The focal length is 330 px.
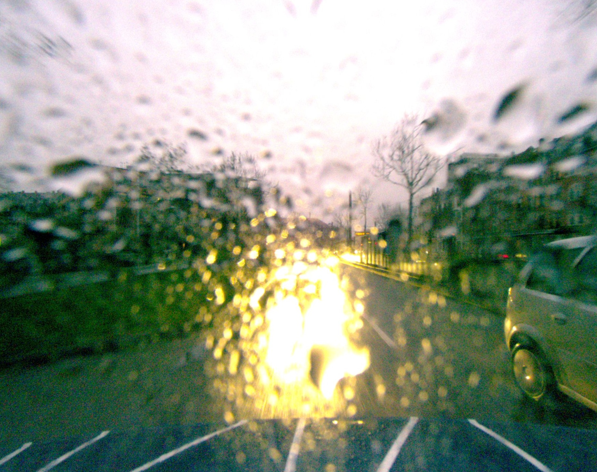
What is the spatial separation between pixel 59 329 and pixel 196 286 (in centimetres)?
733

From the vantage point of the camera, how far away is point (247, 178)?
29.5 m

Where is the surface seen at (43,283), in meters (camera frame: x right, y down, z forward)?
(-10.00, 1.87, 13.09)

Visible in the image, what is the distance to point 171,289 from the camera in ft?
39.4

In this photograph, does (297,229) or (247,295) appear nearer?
(247,295)

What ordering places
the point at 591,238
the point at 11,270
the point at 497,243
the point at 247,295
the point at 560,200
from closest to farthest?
the point at 247,295
the point at 11,270
the point at 497,243
the point at 591,238
the point at 560,200

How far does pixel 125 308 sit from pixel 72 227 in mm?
22841

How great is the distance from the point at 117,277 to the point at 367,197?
73.8ft

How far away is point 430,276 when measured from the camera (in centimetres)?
1318

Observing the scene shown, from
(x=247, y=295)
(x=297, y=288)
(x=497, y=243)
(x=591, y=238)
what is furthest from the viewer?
(x=591, y=238)

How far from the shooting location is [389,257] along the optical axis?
2137 centimetres

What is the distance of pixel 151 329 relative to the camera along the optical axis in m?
6.21

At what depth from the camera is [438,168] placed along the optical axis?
16.6 meters

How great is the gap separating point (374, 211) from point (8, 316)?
29.5 meters

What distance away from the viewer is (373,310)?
28.8 feet

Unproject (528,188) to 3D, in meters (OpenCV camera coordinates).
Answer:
(38.78, -7.94, 55.12)

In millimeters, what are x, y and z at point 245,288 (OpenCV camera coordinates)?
(-2023, 2044, 12680)

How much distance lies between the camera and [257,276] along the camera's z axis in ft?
59.9

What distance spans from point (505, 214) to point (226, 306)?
66.6m

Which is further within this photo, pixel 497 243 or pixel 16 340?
pixel 497 243

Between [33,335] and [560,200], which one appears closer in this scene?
[33,335]

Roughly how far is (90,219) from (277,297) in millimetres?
21968

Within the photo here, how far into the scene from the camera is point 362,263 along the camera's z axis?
28996mm
